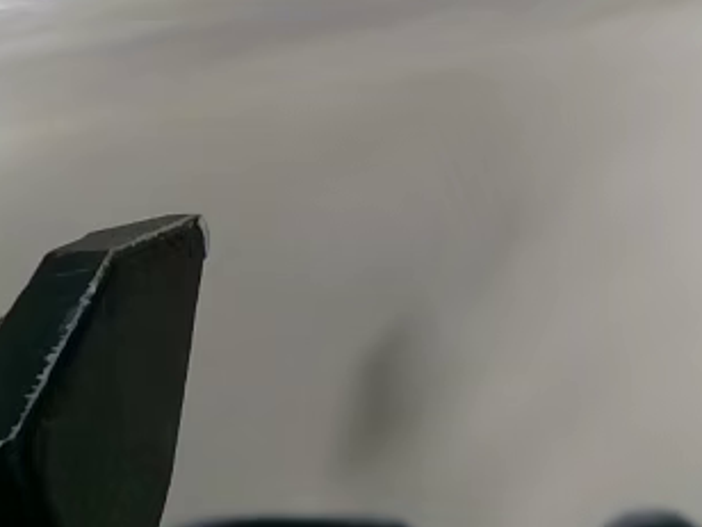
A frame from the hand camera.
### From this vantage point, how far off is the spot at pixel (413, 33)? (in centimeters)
roughly 18.2 centimeters

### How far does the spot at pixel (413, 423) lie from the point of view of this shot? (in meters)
roughly 0.143 meters

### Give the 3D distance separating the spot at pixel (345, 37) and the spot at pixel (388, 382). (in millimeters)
roughly 74 millimeters

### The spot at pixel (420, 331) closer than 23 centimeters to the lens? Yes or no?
yes

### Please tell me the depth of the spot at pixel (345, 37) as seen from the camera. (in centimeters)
roughly 18.1 centimeters

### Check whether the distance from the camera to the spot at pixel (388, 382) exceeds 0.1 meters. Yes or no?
yes

